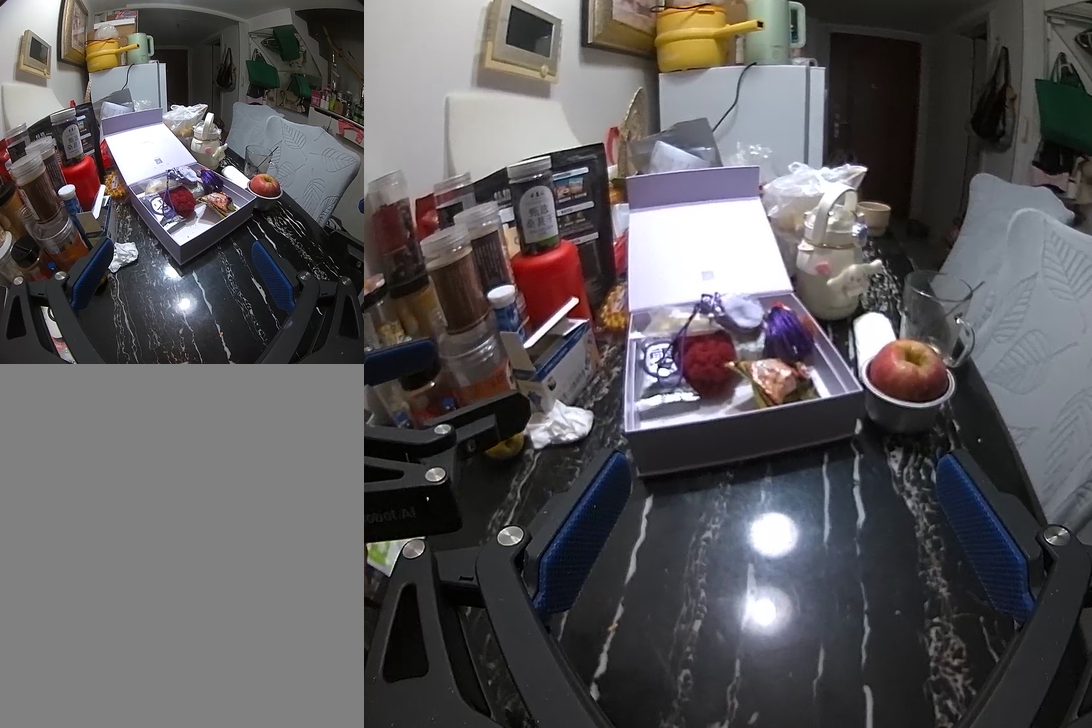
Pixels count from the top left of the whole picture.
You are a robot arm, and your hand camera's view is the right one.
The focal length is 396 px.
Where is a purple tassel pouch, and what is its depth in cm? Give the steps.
Location: (786, 334)
Opposite edges: (762, 325), (814, 344)
Span in the image = √((814 − 762)² + (344 − 325)²) = 55 px
True span ≈ 6.2 cm
Depth = focal length × true span ÷ span in the image = 396 × 6.2 ÷ 55 = 44.6 cm
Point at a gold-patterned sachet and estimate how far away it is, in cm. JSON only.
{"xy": [773, 379], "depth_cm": 39.1}
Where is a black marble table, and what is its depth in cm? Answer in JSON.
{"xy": [793, 605], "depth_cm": 24.0}
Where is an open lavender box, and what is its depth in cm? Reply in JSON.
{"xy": [741, 445], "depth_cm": 35.4}
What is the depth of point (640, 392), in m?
0.400
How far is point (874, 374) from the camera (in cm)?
38.2
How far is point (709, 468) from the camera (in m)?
0.352
